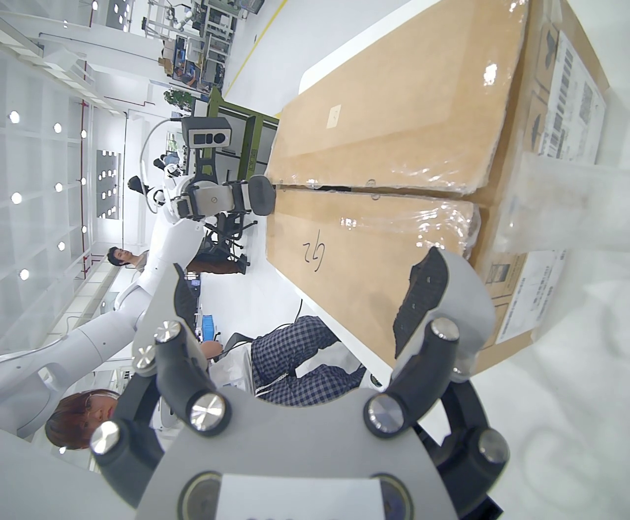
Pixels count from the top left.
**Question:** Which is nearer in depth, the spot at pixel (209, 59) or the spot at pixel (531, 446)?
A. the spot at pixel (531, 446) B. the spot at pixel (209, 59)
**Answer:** A.

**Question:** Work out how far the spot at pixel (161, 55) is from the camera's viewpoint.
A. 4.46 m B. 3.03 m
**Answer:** A.

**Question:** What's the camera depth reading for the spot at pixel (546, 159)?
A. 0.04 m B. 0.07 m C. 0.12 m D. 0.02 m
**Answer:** C.

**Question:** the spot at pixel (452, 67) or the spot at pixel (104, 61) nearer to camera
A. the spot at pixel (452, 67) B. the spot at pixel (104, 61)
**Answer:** A.

